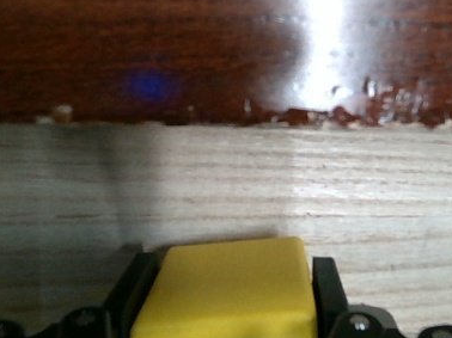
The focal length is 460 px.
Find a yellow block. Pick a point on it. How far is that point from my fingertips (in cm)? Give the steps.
Where the fingertips would meet: pixel (238, 281), depth ≈ 16.4 cm
Yellow block: pixel (224, 329), depth ≈ 12.3 cm
Ahead = object depth − fingertip depth = 12.3 − 16.4 = -4.1 cm
Right of the fingertips ≈ -0.1 cm
Down from the fingertips ≈ -0.2 cm
Straight-line distance = √(ahead² + right² + down²) = √((-4.1)² + (-0.1)² + (-0.2)²) = 4.1 cm
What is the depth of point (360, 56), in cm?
8.6
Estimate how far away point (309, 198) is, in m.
0.182
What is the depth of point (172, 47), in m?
0.079
